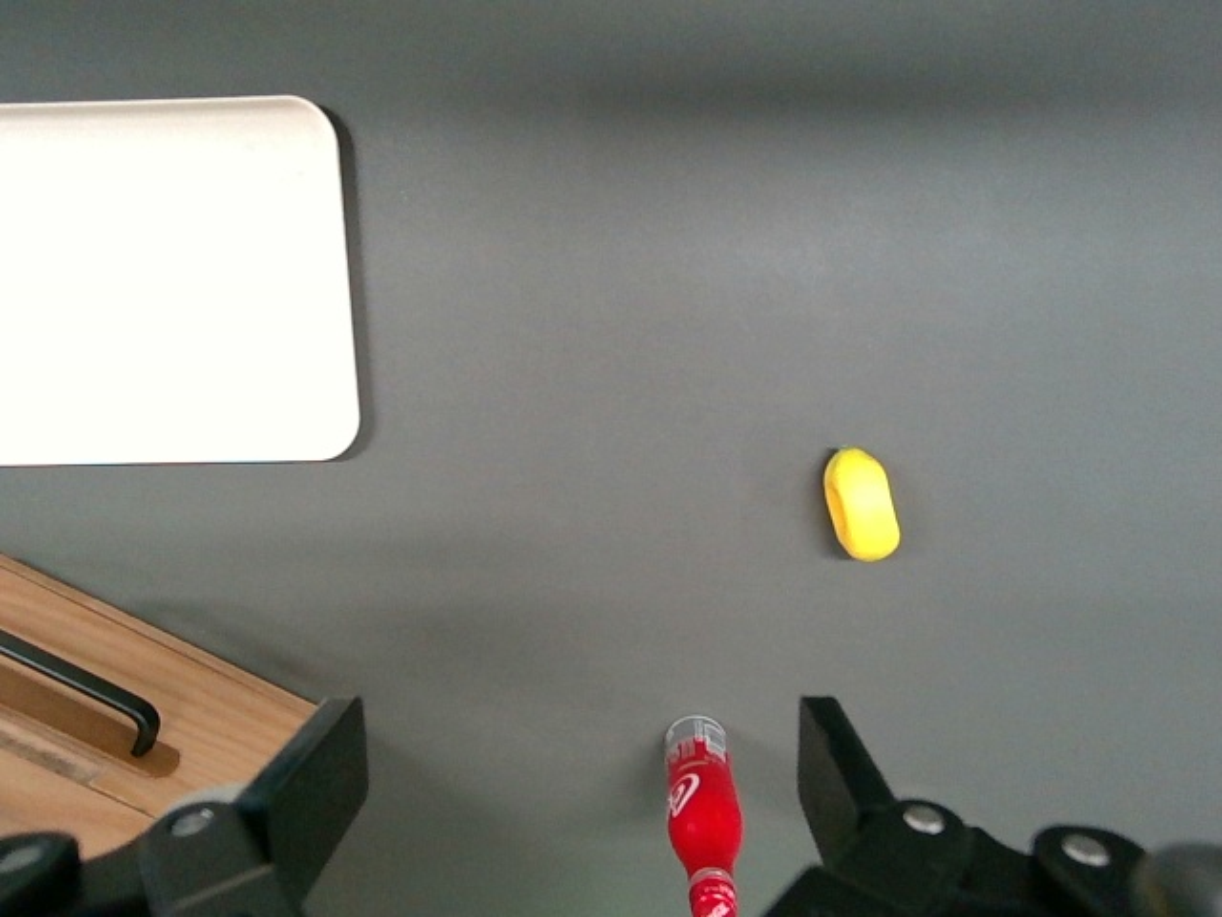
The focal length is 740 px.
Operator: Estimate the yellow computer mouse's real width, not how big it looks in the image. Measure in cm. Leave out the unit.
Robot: 4.5
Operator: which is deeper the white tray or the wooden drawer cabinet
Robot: white tray
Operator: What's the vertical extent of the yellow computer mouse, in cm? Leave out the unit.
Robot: 5.0
